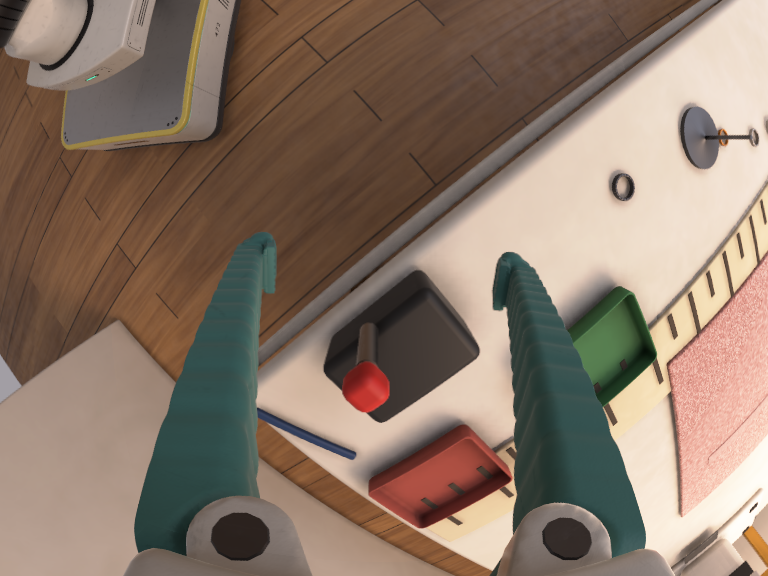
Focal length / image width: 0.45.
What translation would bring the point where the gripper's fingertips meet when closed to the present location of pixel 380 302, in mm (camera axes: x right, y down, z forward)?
(-5, 33, 48)

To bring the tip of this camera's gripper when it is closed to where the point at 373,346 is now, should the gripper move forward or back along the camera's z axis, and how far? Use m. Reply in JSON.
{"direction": "back", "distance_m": 0.044}

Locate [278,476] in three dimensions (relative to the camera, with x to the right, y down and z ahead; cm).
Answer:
(-46.9, 83.7, 134.5)

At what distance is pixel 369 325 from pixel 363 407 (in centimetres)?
9.7

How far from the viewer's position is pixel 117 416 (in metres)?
0.882

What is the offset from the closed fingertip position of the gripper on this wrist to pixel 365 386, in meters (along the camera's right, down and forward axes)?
(-0.013, 0.077, -0.100)

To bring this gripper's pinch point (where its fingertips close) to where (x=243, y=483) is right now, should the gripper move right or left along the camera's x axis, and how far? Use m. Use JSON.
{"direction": "left", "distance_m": 0.030}

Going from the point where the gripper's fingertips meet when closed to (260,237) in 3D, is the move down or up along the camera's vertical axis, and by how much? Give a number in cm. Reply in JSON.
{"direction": "up", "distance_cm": 2.3}

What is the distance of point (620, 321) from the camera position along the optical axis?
1.256 ft

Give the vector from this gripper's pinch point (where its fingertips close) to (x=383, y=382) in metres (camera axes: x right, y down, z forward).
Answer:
(-0.002, 0.077, -0.093)

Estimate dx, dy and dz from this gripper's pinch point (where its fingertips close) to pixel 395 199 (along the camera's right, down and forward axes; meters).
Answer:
(0.033, -0.252, 0.741)

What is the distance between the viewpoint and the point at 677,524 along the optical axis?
1.993ft

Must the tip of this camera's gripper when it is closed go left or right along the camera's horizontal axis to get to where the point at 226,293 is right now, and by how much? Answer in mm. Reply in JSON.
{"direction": "left", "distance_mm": 77}

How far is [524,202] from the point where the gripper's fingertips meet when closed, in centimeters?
17.2

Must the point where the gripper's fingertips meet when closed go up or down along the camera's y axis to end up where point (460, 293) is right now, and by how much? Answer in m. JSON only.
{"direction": "down", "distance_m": 0.025}

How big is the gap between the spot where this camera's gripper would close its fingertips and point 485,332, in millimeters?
162

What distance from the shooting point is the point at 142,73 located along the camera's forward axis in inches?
25.46

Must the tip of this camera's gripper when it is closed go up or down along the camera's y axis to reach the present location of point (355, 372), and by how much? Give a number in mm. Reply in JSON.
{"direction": "down", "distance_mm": 71}

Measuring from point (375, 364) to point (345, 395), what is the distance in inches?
1.52
